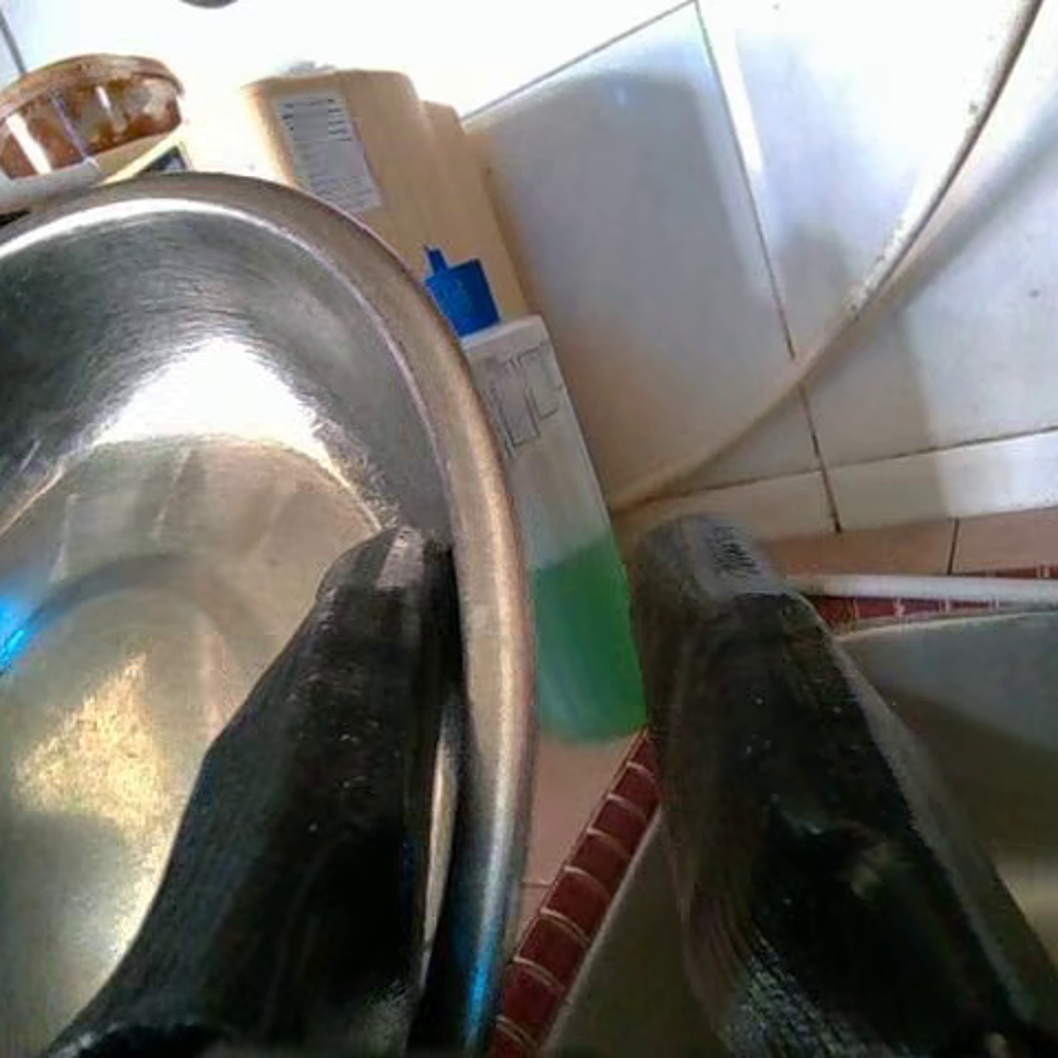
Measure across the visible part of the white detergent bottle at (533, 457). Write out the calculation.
Actual size ≈ 18.2 cm
Endpoints: (491, 298), (607, 737)
Apparent size = √((607 − 491)² + (737 − 298)²) = 454 px
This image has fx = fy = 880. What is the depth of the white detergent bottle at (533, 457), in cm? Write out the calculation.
Distance = focal length × actual size ÷ apparent size = 880 × 18.2 ÷ 454 = 35.3 cm
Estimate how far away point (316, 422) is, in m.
0.140
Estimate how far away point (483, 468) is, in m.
0.087
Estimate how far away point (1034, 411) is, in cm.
39.8
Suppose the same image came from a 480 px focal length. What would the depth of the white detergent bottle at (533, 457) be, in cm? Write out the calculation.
Distance = focal length × actual size ÷ apparent size = 480 × 18.2 ÷ 454 = 19.2 cm
